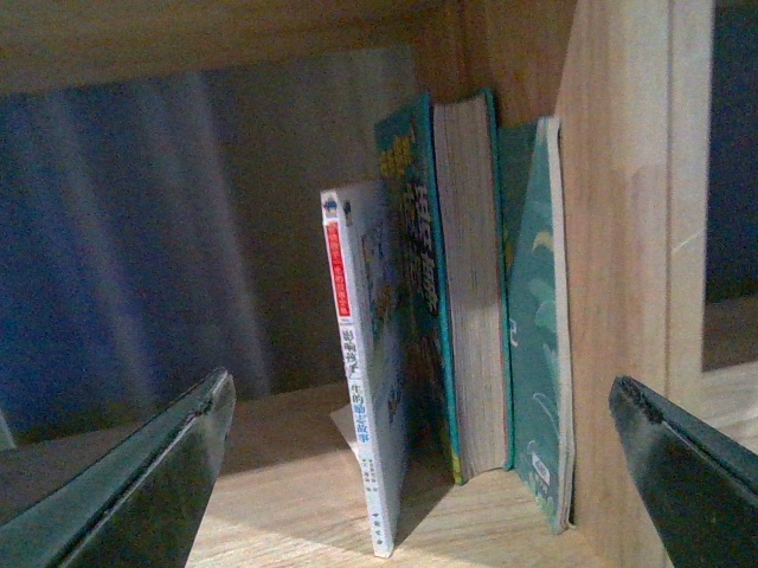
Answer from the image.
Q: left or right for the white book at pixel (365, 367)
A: left
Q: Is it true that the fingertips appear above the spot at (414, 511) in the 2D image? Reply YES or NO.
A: YES
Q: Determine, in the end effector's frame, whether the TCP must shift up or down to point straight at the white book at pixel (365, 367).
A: down
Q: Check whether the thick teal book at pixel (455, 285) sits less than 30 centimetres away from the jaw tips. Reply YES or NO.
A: YES
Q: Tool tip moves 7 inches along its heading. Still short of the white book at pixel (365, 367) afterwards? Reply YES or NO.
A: NO
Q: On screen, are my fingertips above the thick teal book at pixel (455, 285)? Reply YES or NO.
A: NO
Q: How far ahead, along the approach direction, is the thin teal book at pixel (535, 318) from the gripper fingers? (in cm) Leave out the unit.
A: 13.7
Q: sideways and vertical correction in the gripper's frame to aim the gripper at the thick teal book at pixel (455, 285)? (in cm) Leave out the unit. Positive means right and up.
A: (3.9, -7.2)
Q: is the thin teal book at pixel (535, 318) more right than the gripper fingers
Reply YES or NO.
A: YES
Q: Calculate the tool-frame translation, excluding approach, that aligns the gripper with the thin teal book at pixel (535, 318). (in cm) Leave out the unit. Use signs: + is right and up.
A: (7.8, -7.3)
